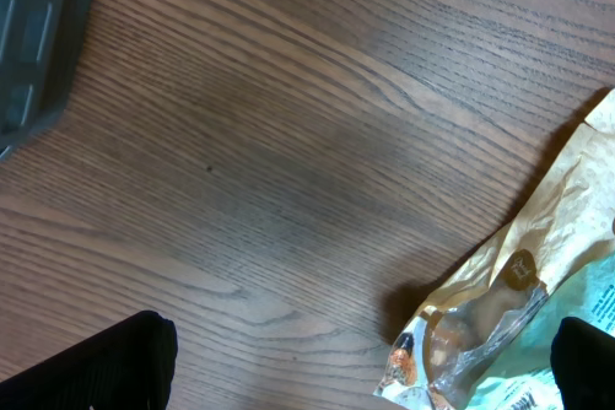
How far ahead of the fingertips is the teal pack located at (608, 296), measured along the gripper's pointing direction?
about 8.5 centimeters
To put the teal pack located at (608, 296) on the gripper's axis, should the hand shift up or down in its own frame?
down
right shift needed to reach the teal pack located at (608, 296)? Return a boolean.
true
